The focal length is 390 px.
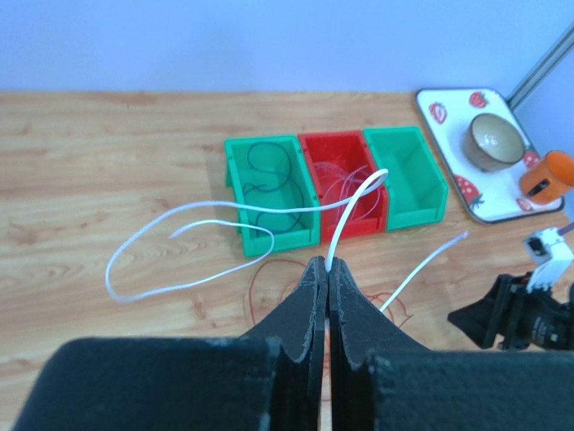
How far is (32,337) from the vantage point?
1.712 feet

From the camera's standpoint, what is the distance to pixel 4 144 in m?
0.643

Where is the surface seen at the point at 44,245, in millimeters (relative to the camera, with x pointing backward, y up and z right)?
(-579, -42, -336)

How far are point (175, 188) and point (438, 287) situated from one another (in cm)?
47.4

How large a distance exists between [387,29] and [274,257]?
0.471 m

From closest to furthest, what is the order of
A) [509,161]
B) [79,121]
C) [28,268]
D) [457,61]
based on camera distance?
1. [28,268]
2. [79,121]
3. [509,161]
4. [457,61]

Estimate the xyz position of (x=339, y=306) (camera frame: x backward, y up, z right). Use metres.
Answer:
(-0.094, -0.022, 0.013)

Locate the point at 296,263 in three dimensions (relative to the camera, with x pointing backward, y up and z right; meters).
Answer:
(-0.628, -0.077, 0.017)

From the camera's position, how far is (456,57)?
0.807 meters

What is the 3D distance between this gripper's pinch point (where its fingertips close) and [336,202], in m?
0.551

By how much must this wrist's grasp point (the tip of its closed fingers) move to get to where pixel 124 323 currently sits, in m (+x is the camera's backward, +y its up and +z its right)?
(-0.397, -0.125, -0.232)

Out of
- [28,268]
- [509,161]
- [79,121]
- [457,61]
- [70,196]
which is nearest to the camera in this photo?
[28,268]

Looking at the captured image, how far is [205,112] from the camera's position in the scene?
742 mm

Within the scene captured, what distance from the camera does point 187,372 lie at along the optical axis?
0.032m

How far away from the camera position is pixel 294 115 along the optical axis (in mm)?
778

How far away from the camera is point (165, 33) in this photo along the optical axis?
0.646 meters

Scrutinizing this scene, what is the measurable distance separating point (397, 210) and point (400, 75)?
12.63 inches

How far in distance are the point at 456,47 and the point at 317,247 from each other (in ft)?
1.718

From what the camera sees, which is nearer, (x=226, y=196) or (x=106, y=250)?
(x=106, y=250)

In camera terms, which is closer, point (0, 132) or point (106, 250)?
point (106, 250)

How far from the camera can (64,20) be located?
602mm

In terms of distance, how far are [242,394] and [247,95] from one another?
2.608ft

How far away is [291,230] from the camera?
65.1 centimetres

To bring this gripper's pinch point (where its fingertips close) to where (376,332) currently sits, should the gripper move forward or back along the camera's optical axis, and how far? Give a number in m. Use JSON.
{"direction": "back", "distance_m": 0.069}

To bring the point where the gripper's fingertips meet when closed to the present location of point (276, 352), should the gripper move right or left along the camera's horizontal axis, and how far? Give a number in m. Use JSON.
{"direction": "left", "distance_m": 0.017}

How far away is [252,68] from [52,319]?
0.517 m
